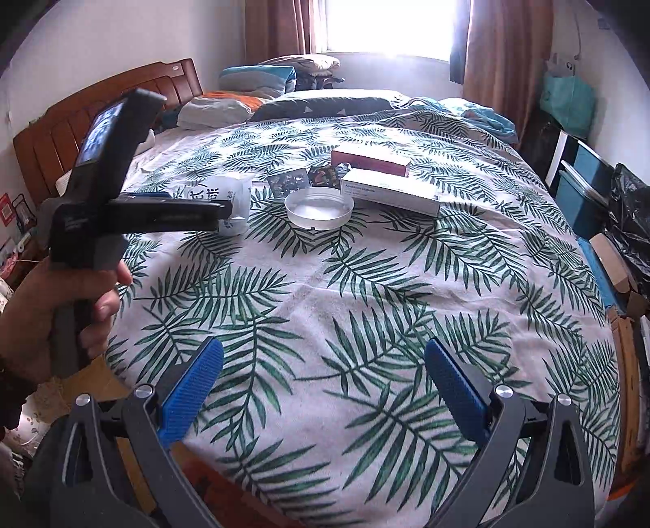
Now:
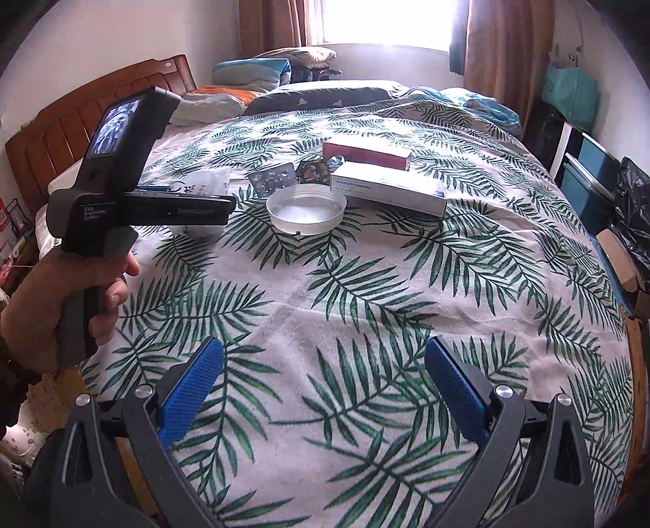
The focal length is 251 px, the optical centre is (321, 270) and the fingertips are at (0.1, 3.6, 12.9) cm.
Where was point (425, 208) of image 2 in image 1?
[422, 209]
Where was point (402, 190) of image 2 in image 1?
[402, 193]
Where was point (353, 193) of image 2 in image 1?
[360, 196]
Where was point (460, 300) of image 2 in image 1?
[451, 283]
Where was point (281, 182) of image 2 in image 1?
[296, 184]
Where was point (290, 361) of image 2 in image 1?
[311, 329]
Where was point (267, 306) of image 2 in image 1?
[290, 286]
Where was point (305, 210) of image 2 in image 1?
[317, 209]
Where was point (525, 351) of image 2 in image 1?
[508, 325]
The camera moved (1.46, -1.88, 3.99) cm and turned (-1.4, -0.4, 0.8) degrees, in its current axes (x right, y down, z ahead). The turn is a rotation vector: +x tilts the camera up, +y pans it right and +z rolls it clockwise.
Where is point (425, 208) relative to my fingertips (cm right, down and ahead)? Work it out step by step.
Same point in image 1: (422, 209)
Lens distortion: small
Without the rotation = (422, 209) rotated by (1.4, 0.4, -0.8) degrees = (424, 201)
Shift in y = 201 - 208 = -7 px, too small to triangulate
Depth ≈ 25.0 cm
Right of the camera ≈ 11.4 cm
Down from the camera ≈ -6.7 cm
From the fingertips = (right, down, depth) - fingertips = (11.4, -6.7, 25.0) - (0.1, 3.6, 12.9) = (11.3, -10.3, 12.1) cm
Is that point where the fingertips would close? no
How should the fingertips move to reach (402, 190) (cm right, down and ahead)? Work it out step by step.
Same point in image 1: (402, 193)
Lens distortion: small
Without the rotation = (402, 193) rotated by (1.4, 0.4, -0.8) degrees = (403, 185)
Shift in y = 185 - 190 = -5 px, too small to triangulate
Depth ≈ 25.0 cm
Right of the camera ≈ 8.8 cm
Down from the camera ≈ -8.6 cm
From the fingertips = (right, down, depth) - fingertips = (8.8, -8.6, 25.0) - (0.1, 3.6, 12.9) = (8.7, -12.2, 12.1) cm
Is that point where the fingertips would close? no
